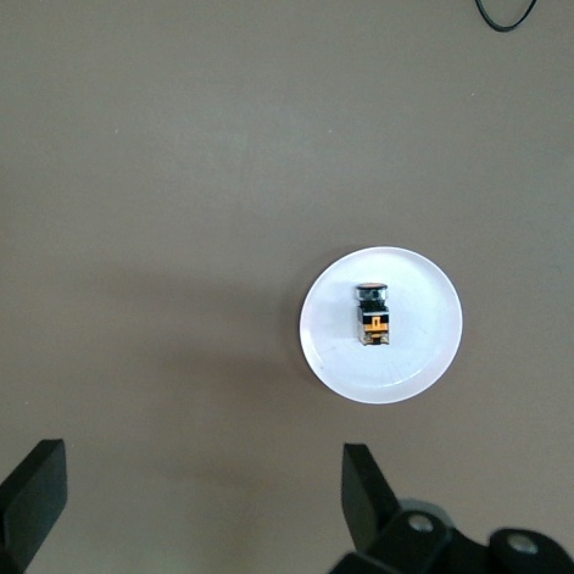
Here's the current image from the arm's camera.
To pick up the plate located at (x=367, y=373), how wide is it across?
Answer:
approximately 18.6 cm
